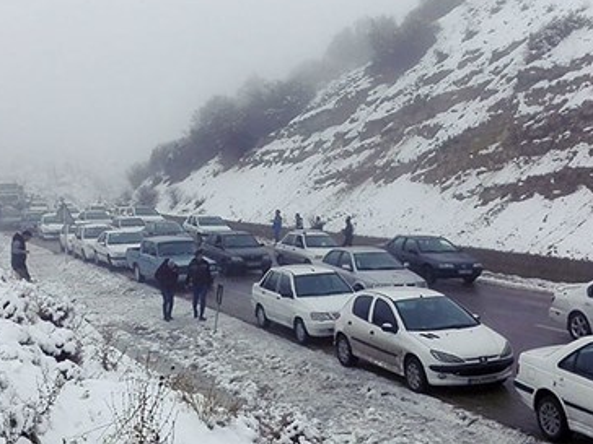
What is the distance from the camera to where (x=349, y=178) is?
43515mm

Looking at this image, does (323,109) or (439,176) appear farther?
(323,109)

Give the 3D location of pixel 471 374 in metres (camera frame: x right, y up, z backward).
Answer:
(2.52, -2.22, -10.78)

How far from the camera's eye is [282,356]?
1363cm

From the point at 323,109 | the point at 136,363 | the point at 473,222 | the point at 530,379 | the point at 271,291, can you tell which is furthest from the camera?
the point at 323,109

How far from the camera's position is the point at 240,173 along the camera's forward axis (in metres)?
56.9

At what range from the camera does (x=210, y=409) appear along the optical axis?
323 inches

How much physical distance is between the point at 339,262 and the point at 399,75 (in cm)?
3596

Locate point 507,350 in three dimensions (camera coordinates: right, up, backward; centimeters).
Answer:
(314, -193, -1120)

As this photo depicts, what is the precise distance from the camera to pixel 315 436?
9.15m

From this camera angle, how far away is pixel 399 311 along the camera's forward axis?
1198cm

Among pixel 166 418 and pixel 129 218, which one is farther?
pixel 129 218

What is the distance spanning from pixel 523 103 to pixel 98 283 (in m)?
23.0

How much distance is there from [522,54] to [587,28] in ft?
11.5

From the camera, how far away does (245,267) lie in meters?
25.5

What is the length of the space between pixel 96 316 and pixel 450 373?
10369 mm

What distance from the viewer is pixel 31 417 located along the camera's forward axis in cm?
625

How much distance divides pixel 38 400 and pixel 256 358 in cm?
700

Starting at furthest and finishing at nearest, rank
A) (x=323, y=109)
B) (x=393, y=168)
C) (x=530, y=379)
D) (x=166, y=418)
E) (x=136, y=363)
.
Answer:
1. (x=323, y=109)
2. (x=393, y=168)
3. (x=136, y=363)
4. (x=530, y=379)
5. (x=166, y=418)

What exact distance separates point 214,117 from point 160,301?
46.3m

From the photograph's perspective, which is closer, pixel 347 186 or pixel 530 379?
pixel 530 379

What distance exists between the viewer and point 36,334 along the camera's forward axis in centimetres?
888

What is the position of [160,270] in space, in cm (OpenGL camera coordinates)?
(-335, -120, -1779)
